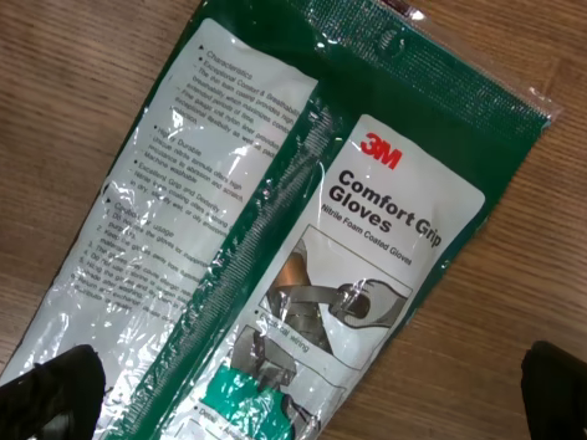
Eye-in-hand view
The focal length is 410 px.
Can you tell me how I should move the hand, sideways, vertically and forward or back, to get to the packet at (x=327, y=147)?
0.2 in to the right / 1.2 in up / 3.1 in forward
